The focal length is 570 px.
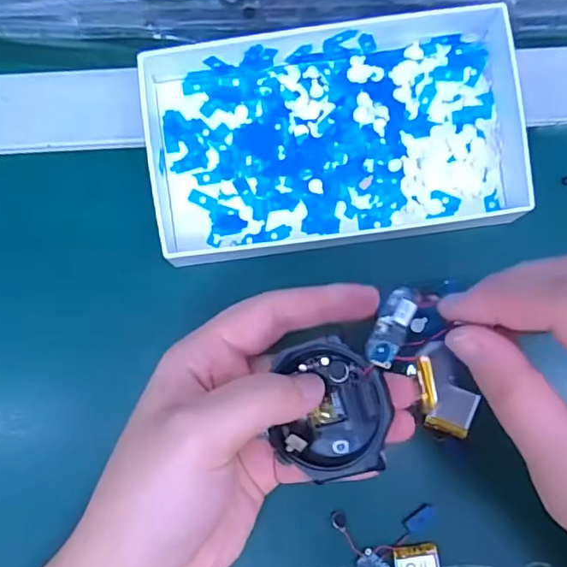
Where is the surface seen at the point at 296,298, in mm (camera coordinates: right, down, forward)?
(5, 6, 219)

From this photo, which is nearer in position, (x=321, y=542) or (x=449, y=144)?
(x=321, y=542)

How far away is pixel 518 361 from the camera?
0.605ft

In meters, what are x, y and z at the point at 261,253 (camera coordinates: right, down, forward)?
(-0.011, -0.014, 0.294)

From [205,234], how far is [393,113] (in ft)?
0.368

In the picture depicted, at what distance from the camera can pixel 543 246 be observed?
0.307m

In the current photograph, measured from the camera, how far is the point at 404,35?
0.301m

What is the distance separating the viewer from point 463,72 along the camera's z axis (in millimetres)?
297

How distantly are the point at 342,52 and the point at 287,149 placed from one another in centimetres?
5.6

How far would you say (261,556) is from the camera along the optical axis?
0.885 feet

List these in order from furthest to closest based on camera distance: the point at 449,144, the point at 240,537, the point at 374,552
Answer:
the point at 449,144, the point at 374,552, the point at 240,537

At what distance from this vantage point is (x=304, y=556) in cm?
26.7

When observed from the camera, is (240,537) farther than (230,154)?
No

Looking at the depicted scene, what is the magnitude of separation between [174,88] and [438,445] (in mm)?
223

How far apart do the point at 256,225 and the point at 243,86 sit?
0.232 ft

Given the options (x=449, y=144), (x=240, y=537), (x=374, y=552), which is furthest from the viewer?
(x=449, y=144)

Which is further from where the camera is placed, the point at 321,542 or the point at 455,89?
the point at 455,89

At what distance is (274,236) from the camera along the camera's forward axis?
11.55 inches

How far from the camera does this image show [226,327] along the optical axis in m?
0.219

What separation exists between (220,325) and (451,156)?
15.4cm

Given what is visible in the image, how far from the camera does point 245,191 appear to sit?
29.5cm

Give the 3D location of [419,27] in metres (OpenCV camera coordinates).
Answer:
(0.068, -0.126, 0.301)

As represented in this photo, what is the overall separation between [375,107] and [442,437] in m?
0.168
